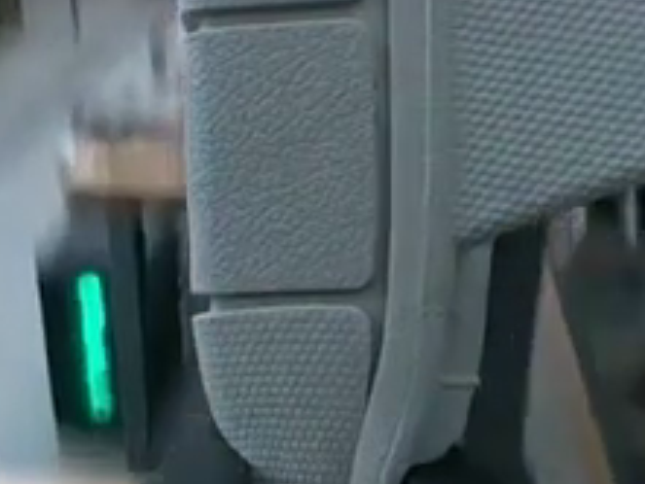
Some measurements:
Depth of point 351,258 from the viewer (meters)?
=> 0.088
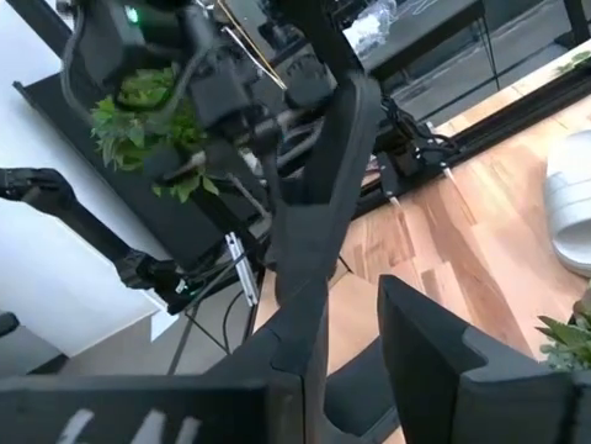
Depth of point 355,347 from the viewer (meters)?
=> 0.473
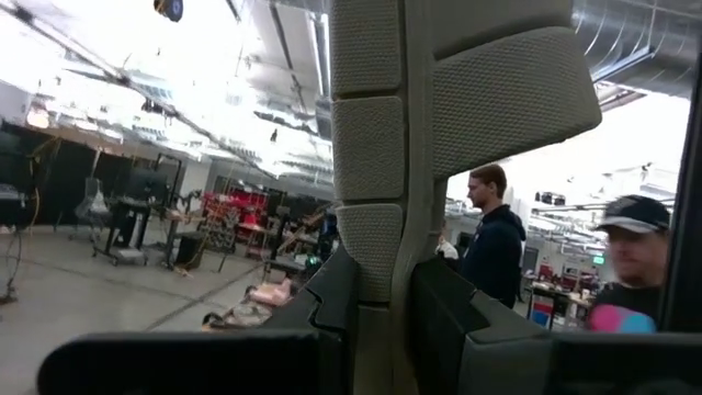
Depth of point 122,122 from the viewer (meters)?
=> 5.408
